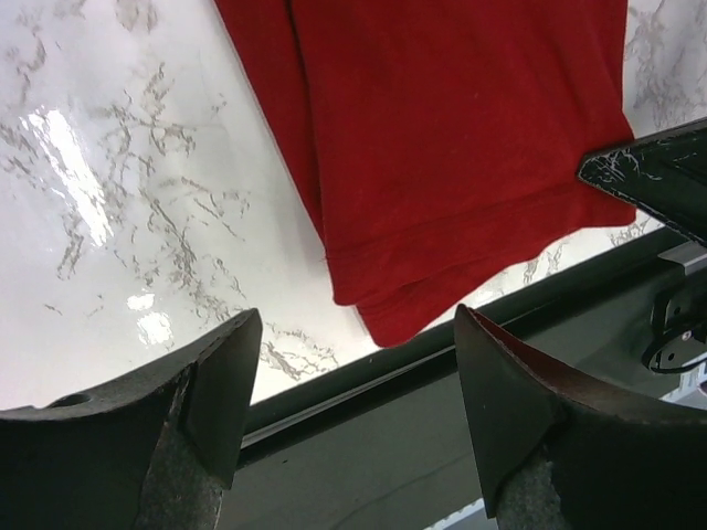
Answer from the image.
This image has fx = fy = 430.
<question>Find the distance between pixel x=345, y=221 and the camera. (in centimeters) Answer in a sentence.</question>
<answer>The camera is separated from pixel x=345, y=221 by 17.8 centimeters.</answer>
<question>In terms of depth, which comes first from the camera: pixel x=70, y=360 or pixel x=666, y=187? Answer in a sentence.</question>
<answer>Out of pixel x=70, y=360 and pixel x=666, y=187, closest to the camera is pixel x=70, y=360.</answer>
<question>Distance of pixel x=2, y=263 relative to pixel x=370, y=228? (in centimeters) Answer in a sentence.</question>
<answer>The Euclidean distance from pixel x=370, y=228 to pixel x=2, y=263 measures 13.6 centimeters.</answer>
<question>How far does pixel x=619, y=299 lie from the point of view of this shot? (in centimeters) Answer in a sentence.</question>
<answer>Pixel x=619, y=299 has a depth from the camera of 28.1 centimeters.</answer>
